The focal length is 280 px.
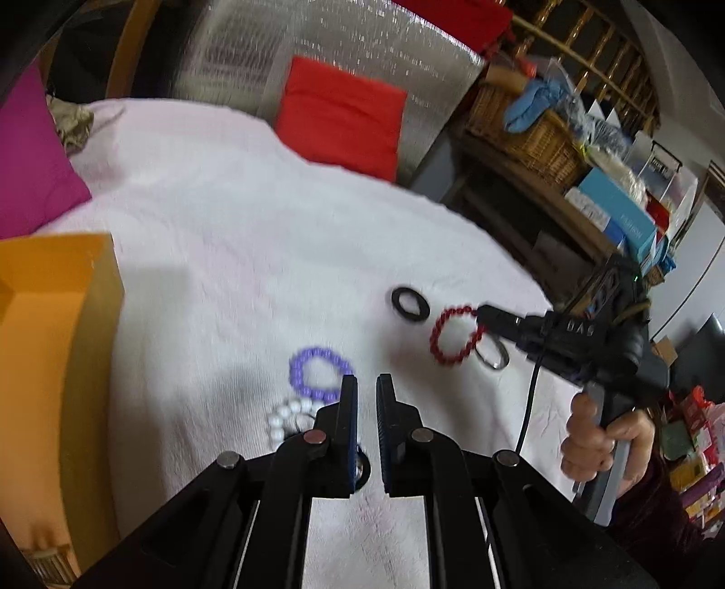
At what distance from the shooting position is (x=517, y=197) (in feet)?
3.224

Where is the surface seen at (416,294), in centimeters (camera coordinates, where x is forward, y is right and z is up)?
(31.5, 6.2, 1.9)

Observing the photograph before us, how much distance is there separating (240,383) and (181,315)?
75 mm

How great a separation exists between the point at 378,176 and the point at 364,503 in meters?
0.805

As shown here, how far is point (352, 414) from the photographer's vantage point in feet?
0.312

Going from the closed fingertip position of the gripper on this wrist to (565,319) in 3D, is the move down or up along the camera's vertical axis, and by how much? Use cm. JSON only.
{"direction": "up", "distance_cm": 2.9}

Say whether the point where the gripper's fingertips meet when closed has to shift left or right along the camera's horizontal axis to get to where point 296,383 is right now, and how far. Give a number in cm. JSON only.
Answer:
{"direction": "left", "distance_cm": 4.9}

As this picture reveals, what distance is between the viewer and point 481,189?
111.2 centimetres

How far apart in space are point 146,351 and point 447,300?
0.338 metres

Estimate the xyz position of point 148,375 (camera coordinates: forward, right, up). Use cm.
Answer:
(14.4, -14.4, -4.4)

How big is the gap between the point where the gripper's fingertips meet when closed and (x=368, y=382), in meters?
0.103

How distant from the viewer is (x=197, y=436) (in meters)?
0.138

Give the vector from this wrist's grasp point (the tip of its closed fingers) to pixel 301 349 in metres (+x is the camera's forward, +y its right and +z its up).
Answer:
(0.094, -0.050, 0.003)

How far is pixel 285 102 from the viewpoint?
598 mm

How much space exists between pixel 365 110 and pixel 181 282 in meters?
0.775

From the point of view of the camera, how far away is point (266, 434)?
0.162 metres

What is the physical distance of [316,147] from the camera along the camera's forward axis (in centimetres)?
63.3

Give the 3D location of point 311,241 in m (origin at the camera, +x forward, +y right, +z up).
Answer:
(0.324, -0.060, 0.084)

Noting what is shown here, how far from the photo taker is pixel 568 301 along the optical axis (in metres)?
0.751

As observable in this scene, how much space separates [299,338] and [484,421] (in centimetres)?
19.8

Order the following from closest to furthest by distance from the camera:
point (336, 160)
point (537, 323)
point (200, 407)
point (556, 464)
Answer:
1. point (200, 407)
2. point (537, 323)
3. point (556, 464)
4. point (336, 160)

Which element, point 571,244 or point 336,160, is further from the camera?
point 571,244

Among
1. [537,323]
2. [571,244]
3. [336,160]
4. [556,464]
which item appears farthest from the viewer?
[571,244]

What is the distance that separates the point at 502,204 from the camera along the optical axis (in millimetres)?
1031

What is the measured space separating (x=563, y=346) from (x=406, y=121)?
99.8 centimetres

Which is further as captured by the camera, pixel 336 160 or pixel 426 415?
pixel 336 160

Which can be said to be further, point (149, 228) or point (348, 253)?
point (348, 253)
